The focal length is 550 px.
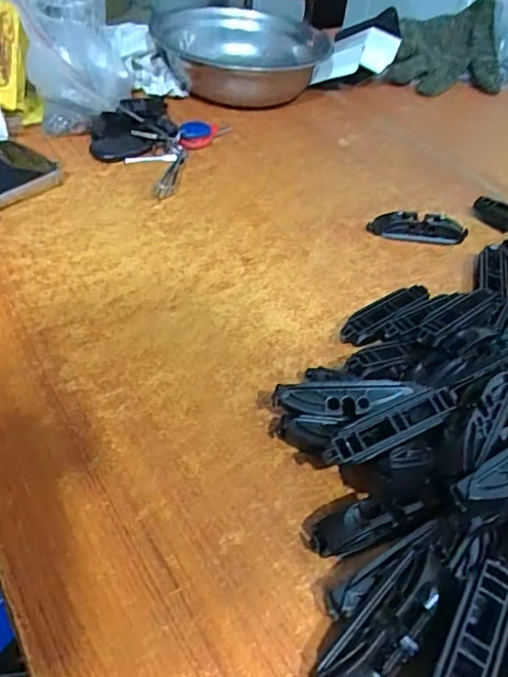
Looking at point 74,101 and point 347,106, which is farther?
point 347,106

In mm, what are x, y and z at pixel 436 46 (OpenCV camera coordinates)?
(234, -375, 704)

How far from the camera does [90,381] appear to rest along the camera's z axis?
12.63 inches

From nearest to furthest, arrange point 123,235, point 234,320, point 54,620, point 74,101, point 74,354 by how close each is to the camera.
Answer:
point 54,620
point 74,354
point 234,320
point 123,235
point 74,101

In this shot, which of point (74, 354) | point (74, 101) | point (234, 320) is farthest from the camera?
point (74, 101)

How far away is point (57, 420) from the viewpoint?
299 mm

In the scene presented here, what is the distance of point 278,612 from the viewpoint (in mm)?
236

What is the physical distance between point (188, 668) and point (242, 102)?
1.796ft

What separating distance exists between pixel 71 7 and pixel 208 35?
0.17 m

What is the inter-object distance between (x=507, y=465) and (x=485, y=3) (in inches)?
27.20

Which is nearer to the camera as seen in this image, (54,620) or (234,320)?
(54,620)

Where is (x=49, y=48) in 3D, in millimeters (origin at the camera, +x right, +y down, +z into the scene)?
(-184, -260, 501)

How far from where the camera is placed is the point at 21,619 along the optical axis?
226 mm

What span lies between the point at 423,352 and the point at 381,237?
0.509 feet

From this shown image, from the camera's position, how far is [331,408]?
0.29m

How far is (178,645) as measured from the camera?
22.4 centimetres

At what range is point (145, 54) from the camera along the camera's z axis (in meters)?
0.60

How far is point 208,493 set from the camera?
0.28 meters

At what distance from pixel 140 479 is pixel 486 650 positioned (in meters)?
0.17

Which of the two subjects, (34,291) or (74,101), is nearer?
(34,291)

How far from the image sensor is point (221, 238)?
43.5 cm

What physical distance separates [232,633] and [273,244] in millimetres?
288

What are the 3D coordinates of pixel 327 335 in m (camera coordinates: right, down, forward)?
(0.049, -0.002, 0.366)
